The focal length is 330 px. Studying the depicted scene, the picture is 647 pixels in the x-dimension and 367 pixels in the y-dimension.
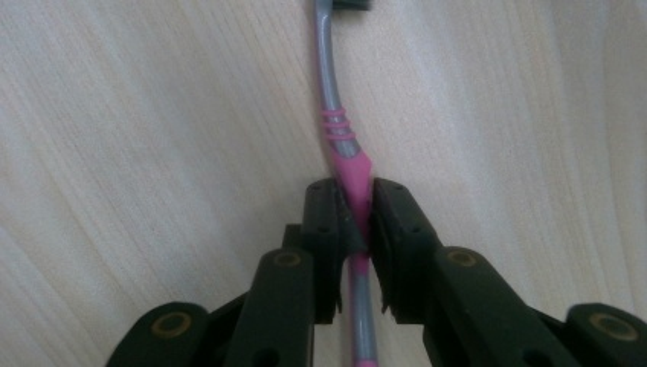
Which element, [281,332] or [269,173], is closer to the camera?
[281,332]

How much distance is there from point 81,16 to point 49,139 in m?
0.038

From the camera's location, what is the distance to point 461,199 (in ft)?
0.368

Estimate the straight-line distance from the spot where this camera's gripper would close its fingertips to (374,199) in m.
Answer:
0.022

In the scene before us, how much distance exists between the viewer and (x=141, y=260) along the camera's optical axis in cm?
11.0

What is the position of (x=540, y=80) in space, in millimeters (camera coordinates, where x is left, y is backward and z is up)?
(-69, -105, 33)

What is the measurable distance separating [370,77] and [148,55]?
0.215 feet

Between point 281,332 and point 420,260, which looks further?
point 420,260

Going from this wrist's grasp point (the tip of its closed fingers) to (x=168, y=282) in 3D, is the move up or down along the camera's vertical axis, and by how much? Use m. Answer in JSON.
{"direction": "down", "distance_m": 0.027}

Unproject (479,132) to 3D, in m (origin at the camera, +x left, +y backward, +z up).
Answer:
(-0.051, -0.107, 0.017)

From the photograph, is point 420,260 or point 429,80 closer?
point 420,260

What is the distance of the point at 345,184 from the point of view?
0.296 feet

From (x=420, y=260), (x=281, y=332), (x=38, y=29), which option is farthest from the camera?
(x=38, y=29)

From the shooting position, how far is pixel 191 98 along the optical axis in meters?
0.100

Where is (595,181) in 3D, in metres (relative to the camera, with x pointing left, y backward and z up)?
(-0.094, -0.114, 0.001)

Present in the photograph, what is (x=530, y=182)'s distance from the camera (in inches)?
4.42

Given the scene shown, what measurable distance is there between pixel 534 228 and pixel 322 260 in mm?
87

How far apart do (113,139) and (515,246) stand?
138 mm

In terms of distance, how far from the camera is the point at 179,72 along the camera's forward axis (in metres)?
0.098

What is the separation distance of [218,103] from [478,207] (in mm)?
92

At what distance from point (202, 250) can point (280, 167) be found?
0.038 metres

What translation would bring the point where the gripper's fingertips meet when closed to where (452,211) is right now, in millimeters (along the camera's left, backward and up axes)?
(-35, -1, -3)

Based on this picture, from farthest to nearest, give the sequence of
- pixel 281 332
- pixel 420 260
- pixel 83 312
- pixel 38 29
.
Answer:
1. pixel 83 312
2. pixel 38 29
3. pixel 420 260
4. pixel 281 332

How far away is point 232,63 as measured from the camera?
0.098m

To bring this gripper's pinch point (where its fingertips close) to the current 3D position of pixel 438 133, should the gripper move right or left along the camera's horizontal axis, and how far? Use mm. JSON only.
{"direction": "right", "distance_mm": 28}

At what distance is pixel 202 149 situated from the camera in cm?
10.3

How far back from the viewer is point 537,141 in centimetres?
10.9
